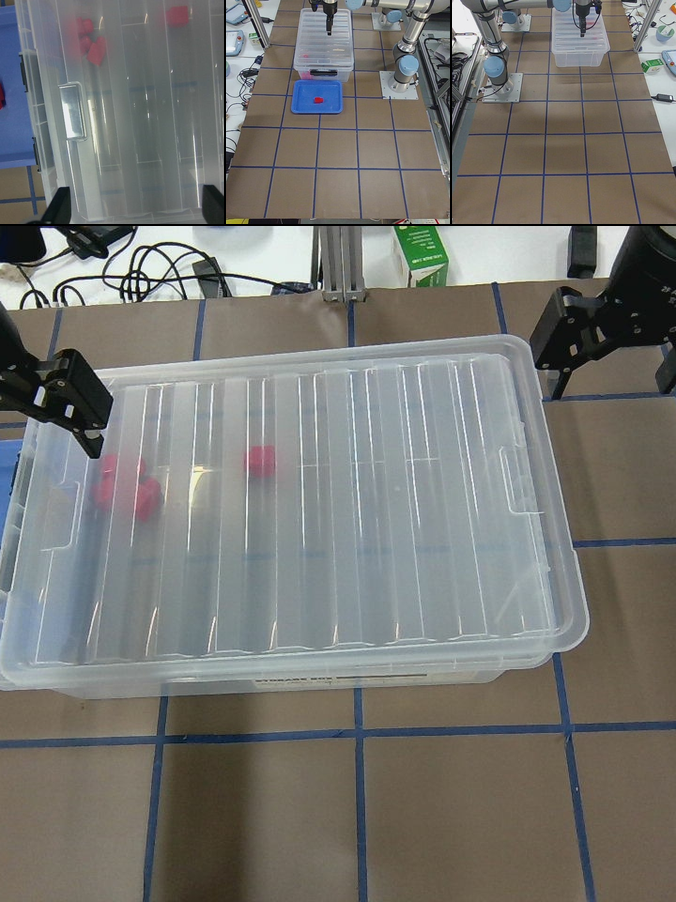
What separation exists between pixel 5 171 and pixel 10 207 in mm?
91

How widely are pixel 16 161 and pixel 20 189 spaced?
0.258ft

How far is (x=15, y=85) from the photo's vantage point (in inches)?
19.12

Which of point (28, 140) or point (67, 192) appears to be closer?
point (67, 192)

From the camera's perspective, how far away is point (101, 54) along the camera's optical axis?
305 millimetres

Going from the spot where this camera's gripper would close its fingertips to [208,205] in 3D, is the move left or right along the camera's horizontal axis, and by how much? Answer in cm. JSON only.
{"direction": "right", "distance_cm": 4.3}

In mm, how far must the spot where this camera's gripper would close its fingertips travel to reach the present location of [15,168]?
435

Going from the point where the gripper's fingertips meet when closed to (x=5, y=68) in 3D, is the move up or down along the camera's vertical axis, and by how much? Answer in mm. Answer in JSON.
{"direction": "up", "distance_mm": 155}

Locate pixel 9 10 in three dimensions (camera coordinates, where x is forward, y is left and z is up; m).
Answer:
(0.449, 0.210, 0.209)

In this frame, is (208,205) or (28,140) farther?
(28,140)

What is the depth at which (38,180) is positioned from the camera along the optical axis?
0.517 metres

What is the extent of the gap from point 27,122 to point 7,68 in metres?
0.127

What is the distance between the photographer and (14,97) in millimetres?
489

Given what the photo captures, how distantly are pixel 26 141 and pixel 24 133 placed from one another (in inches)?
0.79

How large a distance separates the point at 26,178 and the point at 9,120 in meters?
0.145

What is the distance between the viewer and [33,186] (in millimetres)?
519

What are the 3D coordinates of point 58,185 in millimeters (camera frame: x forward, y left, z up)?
(333, 82, -112)

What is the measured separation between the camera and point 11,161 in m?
0.491

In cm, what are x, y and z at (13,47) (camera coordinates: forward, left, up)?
(47.4, 21.2, 14.0)

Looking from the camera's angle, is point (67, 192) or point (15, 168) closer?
point (67, 192)

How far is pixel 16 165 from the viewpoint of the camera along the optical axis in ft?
1.619

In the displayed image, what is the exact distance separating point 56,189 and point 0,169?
25.0 centimetres

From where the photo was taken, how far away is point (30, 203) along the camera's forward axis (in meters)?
0.525

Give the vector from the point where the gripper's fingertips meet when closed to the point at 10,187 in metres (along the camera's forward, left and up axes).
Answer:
(0.362, 0.259, -0.123)

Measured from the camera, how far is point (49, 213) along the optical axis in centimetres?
11.4
